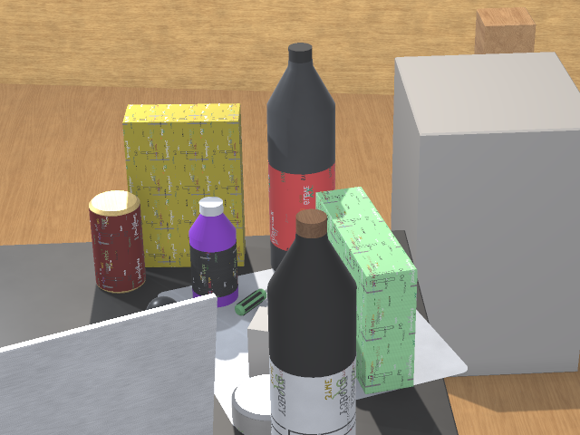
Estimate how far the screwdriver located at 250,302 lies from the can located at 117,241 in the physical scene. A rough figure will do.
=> Looks like 19 cm.
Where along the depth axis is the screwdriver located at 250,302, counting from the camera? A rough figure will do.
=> It's about 170 cm away.
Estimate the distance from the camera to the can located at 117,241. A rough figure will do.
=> Roughly 171 cm from the viewpoint.
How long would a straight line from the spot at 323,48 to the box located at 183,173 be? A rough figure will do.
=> That's roughly 296 cm.
